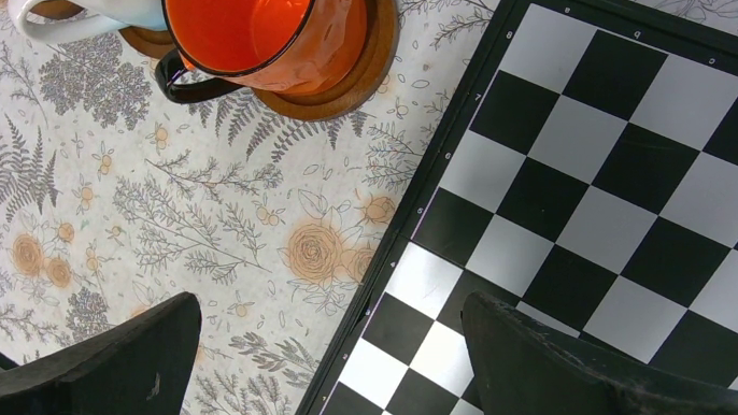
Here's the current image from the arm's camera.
Prompt: left or right for the orange cup located at (270, 34)
Response: My answer: left.

Prompt: Does the chessboard located at (593, 206) lie left or right of the jaws?
Response: Right.

Prompt: What's the approach distance from the fingertips to the white cup located at (125, 3)?
Response: 20.2 cm from the fingertips.

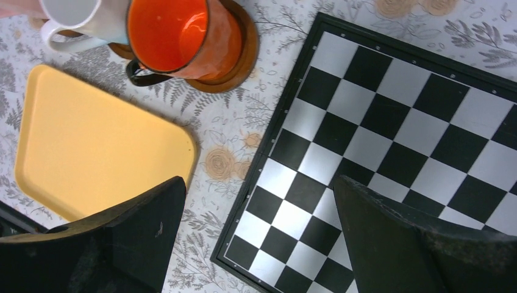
Prompt: left or right for the orange cup located at (183, 32)
Response: My answer: left.

Prompt: Does the chessboard located at (395, 118) lie left or right of the jaws?
Response: Right.

Prompt: What's the approach distance from the fingertips to the white cup located at (94, 18)?
Response: 17.8 cm from the fingertips.

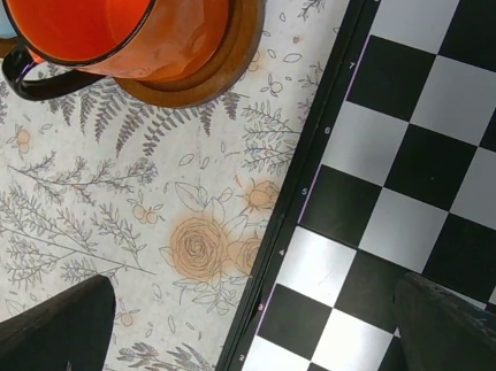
Prompt: left or right for the orange cup located at (117, 6)
Response: My answer: left.

Prompt: Does the brown coaster located at (182, 93) lie left or right of the jaws?
Response: Left.

Prompt: What's the approach distance from the fingertips to the orange cup located at (117, 6)?
Response: 21.0 cm from the fingertips.

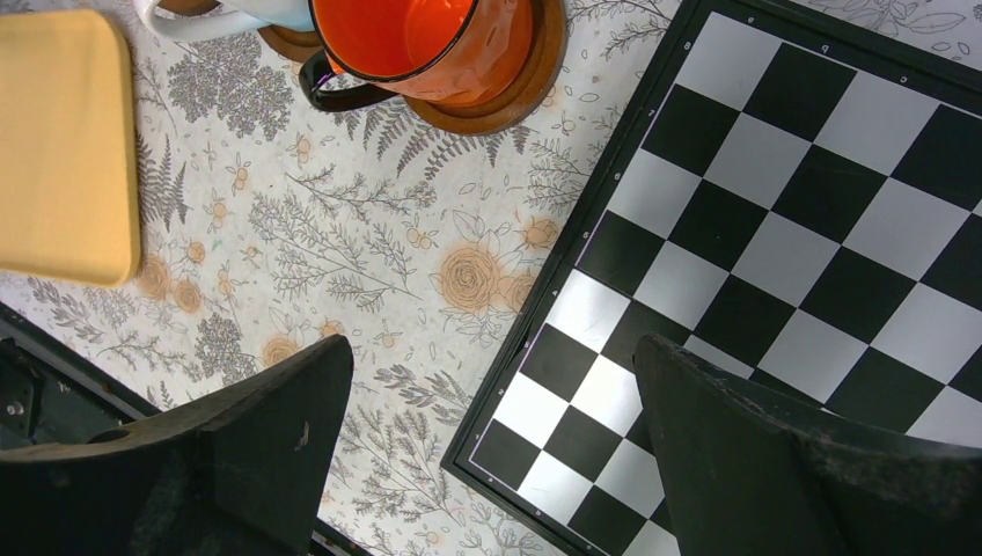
Prompt: left or right for the chessboard located at (771, 238)
Response: My answer: right.

Prompt: Does the orange cup located at (459, 70) lie left or right of the jaws?
Response: Left.

Prompt: What's the approach distance from the fingertips to the orange cup located at (459, 70)?
Response: 14.1 cm from the fingertips.

